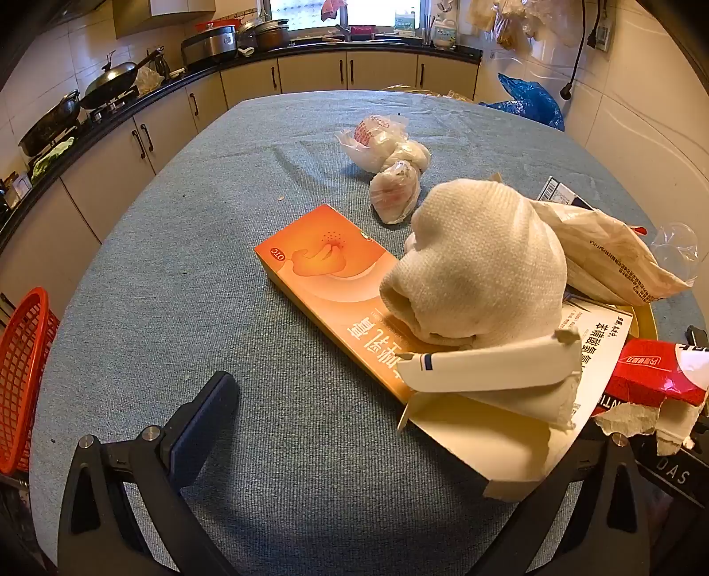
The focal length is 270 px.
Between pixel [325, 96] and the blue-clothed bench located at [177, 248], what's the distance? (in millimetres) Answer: Best guess: 375 mm.
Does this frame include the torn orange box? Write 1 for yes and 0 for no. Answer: 1
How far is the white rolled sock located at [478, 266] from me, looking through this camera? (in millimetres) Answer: Looks like 64 mm.
